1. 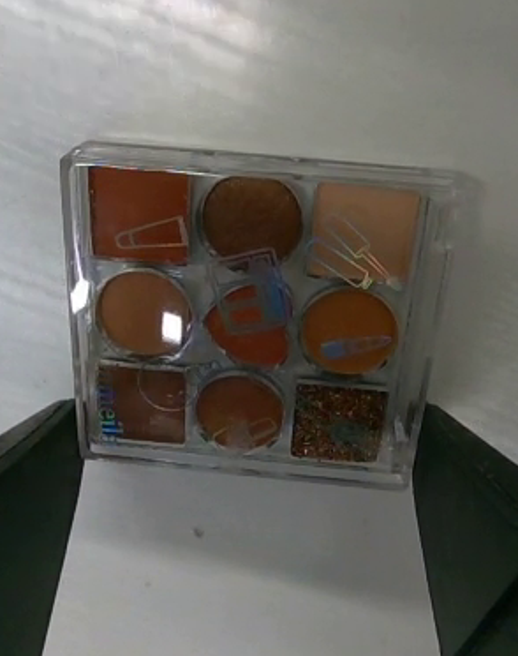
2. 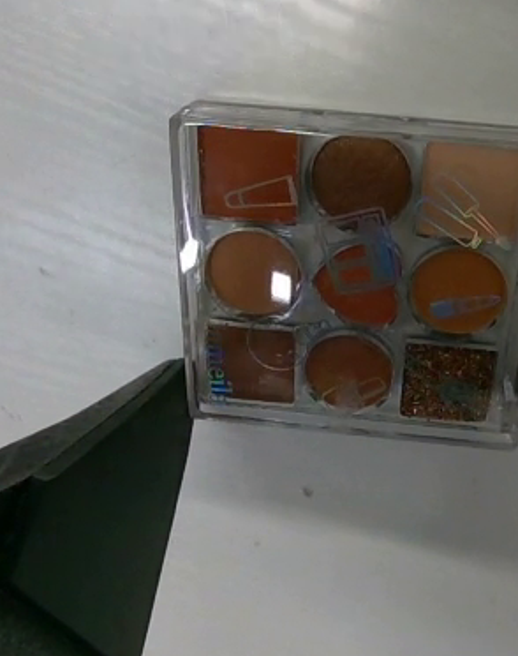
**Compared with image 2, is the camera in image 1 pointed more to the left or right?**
Right

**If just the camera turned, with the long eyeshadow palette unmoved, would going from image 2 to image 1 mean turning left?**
No

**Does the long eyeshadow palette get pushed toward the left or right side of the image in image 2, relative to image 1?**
Right

